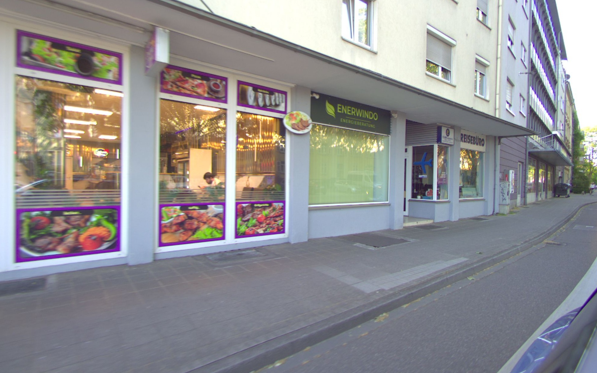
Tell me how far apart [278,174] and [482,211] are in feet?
32.2

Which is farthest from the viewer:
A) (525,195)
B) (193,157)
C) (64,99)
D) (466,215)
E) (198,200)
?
(525,195)

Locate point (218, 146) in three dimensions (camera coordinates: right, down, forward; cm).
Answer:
(-241, -118, 942)

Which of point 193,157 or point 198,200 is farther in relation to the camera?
point 193,157

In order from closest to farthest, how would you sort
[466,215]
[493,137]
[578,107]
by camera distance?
[466,215] < [493,137] < [578,107]

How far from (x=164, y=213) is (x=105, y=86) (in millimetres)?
1967

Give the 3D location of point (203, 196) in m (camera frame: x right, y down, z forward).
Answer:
(-1.63, 0.17, 5.37)

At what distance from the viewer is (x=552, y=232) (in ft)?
31.8

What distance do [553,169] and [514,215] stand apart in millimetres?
24479

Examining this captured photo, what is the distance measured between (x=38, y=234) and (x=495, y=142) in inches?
570

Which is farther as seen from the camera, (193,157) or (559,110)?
(559,110)

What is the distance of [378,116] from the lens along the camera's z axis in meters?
8.26

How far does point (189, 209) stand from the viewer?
525 cm

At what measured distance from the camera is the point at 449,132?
1039cm

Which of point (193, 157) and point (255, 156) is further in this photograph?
point (193, 157)

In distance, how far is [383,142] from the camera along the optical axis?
9001mm

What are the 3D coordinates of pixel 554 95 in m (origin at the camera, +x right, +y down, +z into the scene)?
(22.62, -7.73, 27.91)

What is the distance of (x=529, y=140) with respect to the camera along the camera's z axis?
736 inches

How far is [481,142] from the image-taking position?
12.2 meters

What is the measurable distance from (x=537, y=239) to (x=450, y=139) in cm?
369

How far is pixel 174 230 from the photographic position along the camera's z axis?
16.8 ft

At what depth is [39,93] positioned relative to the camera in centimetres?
673

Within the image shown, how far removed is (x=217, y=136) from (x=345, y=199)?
167 inches
